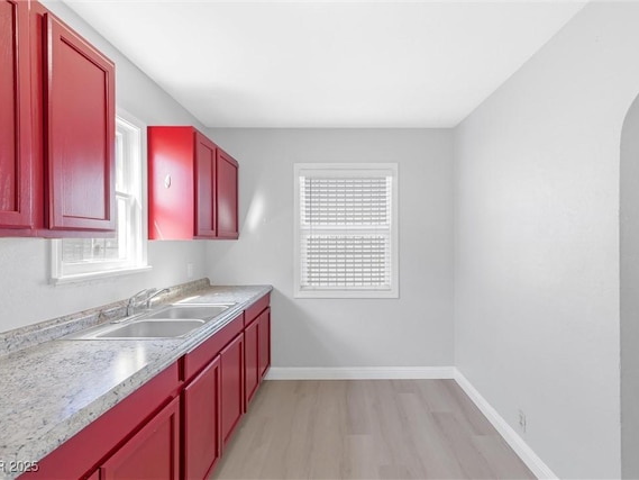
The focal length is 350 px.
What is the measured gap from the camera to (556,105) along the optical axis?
6.23 ft

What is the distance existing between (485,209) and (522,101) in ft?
2.84

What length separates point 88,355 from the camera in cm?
143

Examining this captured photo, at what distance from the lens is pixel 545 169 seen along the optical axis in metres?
2.00

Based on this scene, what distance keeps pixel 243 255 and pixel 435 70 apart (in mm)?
2450

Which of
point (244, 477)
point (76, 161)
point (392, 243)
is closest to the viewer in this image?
point (76, 161)

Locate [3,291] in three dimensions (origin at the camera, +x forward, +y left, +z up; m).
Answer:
(1.48, 1.28, -0.21)

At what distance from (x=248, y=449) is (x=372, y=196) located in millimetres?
2503

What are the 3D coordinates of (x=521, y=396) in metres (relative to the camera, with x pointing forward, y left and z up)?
(2.25, -1.34, -1.03)

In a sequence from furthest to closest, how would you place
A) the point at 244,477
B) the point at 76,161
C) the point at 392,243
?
the point at 392,243 → the point at 244,477 → the point at 76,161

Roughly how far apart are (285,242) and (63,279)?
212 cm

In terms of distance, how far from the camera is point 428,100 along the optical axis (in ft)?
9.48

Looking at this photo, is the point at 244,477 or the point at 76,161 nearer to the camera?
the point at 76,161

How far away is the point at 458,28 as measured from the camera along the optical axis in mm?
1904

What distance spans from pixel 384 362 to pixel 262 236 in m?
1.83

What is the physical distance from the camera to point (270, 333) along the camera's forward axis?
3.62 metres

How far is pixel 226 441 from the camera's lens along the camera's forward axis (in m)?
2.23

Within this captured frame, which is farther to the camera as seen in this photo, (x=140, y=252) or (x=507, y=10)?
(x=140, y=252)

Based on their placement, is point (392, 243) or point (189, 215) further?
point (392, 243)

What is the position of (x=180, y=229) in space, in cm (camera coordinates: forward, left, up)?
(247, 96, 7)

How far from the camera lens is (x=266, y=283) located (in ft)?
12.1

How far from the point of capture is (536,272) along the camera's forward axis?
2.09m

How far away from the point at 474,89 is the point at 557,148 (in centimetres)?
102
